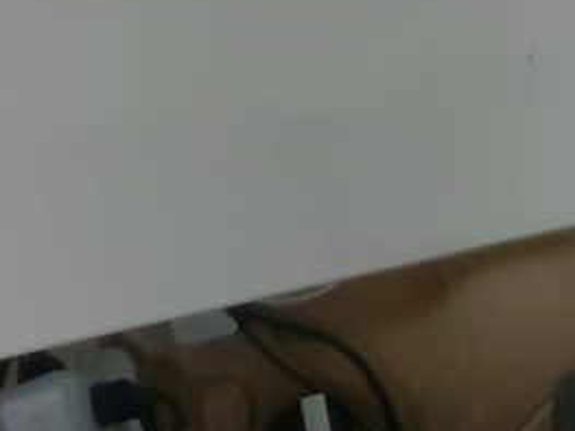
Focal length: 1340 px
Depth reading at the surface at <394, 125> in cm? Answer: 42.8 cm.
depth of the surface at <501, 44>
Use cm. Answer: 42.7 cm.
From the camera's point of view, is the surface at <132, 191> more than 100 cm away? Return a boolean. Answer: False
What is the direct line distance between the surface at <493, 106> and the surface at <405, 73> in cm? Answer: 3.0 cm.
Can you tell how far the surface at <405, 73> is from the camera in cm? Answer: 42.9 cm.
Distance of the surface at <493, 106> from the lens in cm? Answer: 42.5 cm.
